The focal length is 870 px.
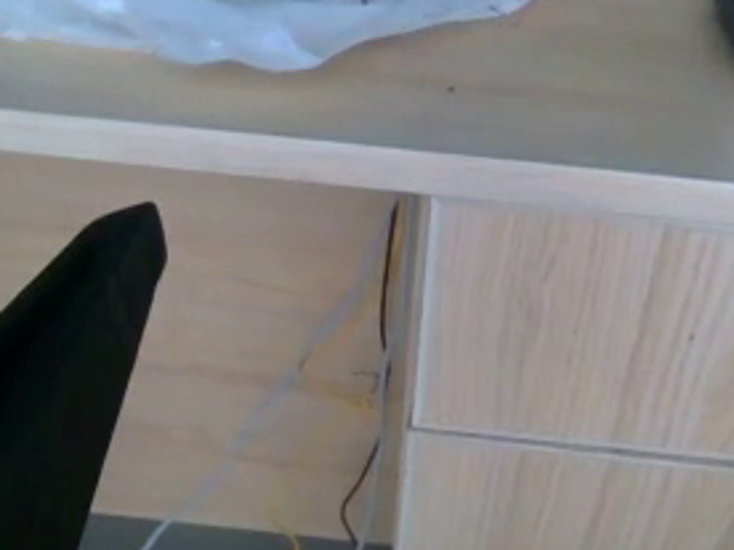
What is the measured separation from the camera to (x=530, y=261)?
344 mm

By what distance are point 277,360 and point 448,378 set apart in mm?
676

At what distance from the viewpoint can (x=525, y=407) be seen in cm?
39.9

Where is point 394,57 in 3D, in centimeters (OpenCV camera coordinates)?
(1.2, -9.4, 37.9)

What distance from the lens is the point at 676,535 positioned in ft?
1.430

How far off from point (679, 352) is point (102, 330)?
1.010 feet

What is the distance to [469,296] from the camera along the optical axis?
0.360 metres

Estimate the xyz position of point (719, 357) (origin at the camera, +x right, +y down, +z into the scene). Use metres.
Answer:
(0.151, 0.037, 0.363)

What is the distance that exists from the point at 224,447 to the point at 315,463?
0.122 m

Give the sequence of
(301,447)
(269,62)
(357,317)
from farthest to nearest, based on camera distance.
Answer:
(301,447) > (357,317) > (269,62)

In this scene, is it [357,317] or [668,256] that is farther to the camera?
[357,317]

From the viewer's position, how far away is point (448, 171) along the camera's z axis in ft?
1.049

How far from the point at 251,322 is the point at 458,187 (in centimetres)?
72.4

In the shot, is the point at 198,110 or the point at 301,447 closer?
the point at 198,110

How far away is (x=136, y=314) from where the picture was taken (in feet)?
0.392

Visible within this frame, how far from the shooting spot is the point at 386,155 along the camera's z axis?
0.320m

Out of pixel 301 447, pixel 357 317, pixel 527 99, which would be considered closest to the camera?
pixel 527 99

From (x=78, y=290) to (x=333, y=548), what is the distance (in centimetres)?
117.0

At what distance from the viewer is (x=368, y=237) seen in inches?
36.06

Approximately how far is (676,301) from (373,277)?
0.612 meters

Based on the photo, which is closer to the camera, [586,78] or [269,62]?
[269,62]

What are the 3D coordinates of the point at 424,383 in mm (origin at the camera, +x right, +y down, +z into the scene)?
(26, 51, 398)

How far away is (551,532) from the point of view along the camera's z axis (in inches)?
17.63
